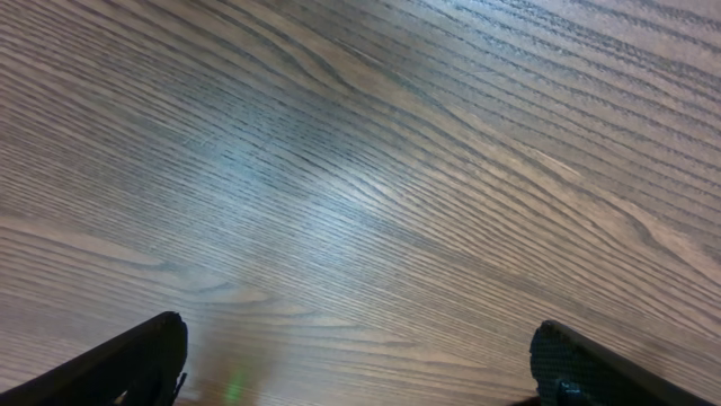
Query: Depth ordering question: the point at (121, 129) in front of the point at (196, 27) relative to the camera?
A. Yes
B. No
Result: B
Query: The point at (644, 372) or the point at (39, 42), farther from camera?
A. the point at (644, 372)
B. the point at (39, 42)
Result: B
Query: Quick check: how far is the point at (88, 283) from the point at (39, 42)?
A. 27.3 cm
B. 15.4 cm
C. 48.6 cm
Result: B
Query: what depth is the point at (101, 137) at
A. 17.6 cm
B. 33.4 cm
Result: A
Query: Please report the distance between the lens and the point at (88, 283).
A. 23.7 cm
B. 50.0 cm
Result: A
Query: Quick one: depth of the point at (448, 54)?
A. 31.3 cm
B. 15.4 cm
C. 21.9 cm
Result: B
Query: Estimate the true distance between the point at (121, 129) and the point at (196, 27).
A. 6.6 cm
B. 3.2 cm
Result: A
